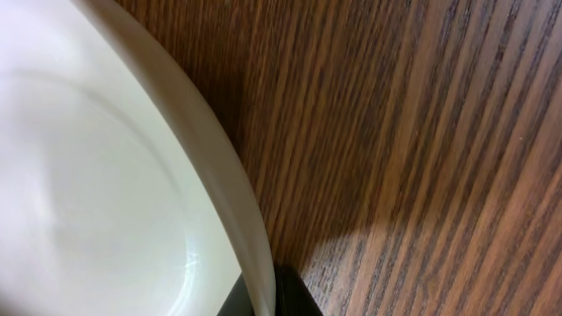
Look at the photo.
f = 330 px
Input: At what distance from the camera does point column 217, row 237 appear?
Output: 4.1 inches
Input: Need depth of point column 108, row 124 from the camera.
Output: 4.0 inches
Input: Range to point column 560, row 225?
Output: 3.4 inches
